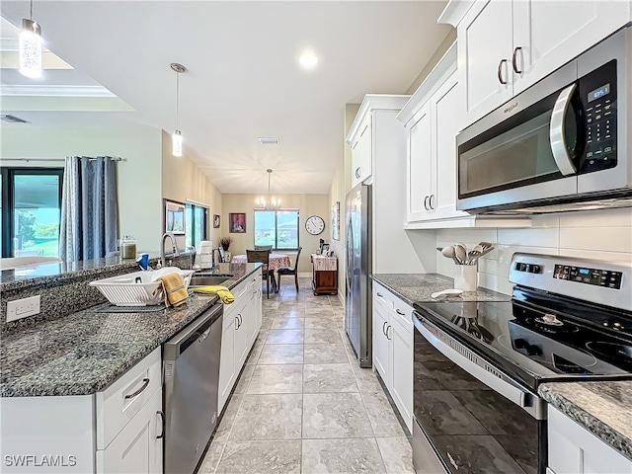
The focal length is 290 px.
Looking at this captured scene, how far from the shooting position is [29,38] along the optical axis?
1.46 m

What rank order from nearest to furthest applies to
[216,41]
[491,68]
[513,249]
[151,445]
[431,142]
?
1. [151,445]
2. [491,68]
3. [513,249]
4. [431,142]
5. [216,41]

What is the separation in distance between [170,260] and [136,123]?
8.69ft

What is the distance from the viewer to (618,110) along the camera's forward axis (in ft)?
2.43

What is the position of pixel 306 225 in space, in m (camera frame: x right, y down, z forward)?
(-0.27, -0.33, 8.41)

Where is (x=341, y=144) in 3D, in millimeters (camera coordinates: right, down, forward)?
(439, -1611, 5062)

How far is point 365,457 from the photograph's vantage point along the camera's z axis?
65.6 inches

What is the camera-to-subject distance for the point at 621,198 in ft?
2.94

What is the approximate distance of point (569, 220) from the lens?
4.38 feet

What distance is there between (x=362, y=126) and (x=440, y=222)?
153 centimetres

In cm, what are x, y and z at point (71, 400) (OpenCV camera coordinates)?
(-67, 45, 79)

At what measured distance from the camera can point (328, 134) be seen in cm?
464

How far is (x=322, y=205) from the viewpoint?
27.6 feet

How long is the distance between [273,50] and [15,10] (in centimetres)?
197

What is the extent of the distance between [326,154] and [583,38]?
4.80 meters

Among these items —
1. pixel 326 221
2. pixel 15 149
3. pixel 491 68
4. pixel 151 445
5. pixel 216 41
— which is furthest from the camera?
pixel 326 221

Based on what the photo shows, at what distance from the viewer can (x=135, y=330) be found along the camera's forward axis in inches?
46.6

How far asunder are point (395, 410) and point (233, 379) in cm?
125

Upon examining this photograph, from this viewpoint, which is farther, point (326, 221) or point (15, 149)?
point (326, 221)

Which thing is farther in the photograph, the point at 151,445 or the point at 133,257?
the point at 133,257

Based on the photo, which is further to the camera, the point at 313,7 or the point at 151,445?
the point at 313,7

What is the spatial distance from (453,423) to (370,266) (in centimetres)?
163

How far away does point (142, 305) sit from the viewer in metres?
1.55
